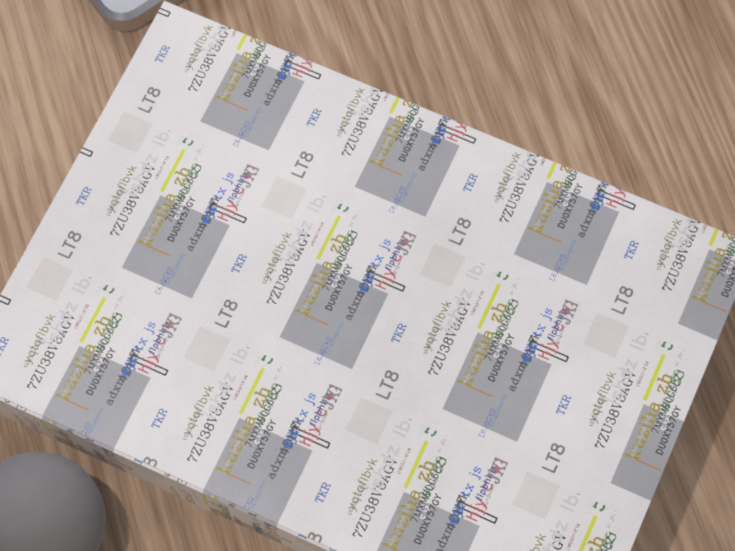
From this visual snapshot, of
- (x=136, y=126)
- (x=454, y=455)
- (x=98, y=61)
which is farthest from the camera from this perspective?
(x=98, y=61)

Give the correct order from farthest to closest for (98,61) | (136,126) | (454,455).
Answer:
(98,61)
(136,126)
(454,455)

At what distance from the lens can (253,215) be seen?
0.566 metres

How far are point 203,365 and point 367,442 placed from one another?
57 millimetres

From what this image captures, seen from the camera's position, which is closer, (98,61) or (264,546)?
(264,546)

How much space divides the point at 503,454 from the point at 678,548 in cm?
6.9

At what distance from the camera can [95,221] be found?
56.6 centimetres

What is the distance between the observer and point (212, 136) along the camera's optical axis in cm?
57.5

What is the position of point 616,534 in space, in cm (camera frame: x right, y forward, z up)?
(7.5, 53.0, -7.8)

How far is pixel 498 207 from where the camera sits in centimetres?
56.6

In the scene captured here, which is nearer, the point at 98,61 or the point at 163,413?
the point at 163,413

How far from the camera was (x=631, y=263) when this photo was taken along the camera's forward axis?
1.833 ft

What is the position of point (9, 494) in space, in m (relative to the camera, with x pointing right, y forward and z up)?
(-0.107, 0.524, -0.066)

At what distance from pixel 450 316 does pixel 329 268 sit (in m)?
0.042

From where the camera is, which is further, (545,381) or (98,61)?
(98,61)

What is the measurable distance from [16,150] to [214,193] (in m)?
0.084

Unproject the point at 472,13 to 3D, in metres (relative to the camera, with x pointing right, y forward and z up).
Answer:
(0.037, 0.622, 0.093)

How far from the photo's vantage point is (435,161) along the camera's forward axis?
571 millimetres

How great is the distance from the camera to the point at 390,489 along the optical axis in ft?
1.757

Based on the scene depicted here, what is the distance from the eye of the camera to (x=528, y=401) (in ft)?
1.785

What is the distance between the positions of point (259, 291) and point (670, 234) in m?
0.133

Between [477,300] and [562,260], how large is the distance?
0.031 meters

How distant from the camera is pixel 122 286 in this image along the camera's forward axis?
0.558 metres
